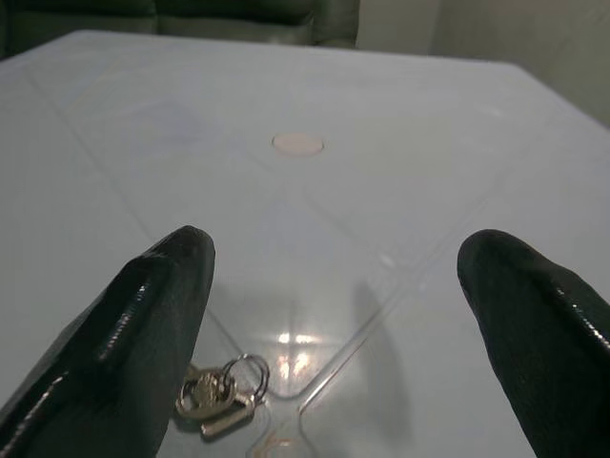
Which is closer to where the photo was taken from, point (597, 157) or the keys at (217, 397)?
the keys at (217, 397)
